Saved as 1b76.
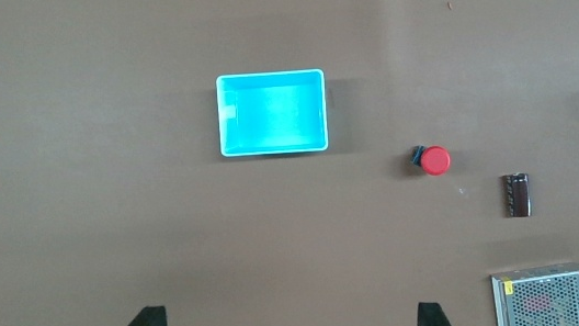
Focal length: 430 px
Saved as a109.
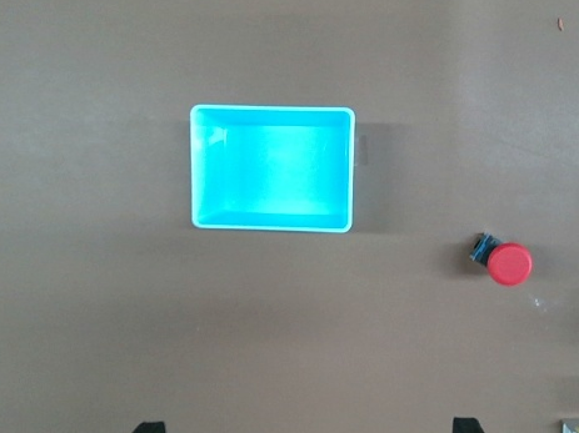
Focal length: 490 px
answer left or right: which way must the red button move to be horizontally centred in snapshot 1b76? Left.
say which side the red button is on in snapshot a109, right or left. Right.
